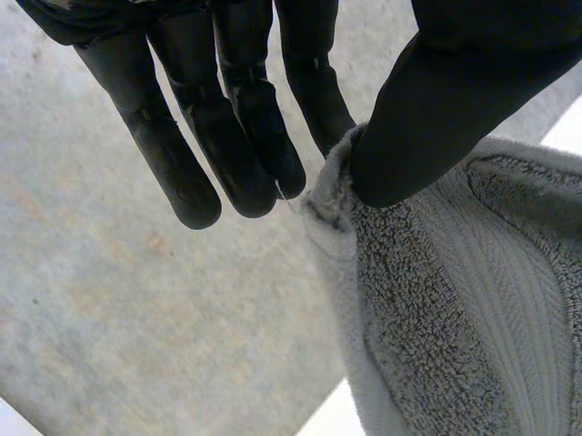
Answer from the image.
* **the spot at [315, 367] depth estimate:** 63.8 centimeters
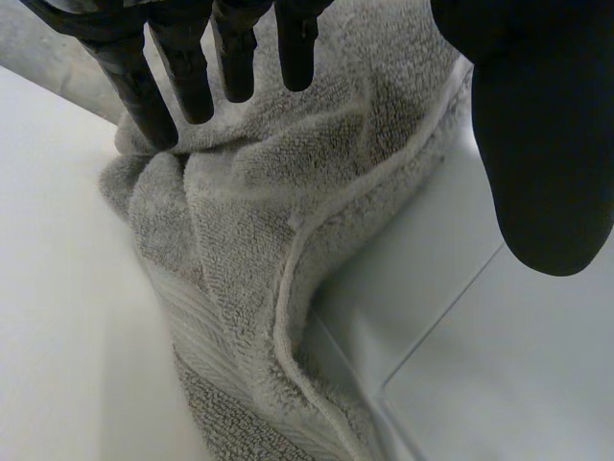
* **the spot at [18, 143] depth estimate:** 34.9 centimeters
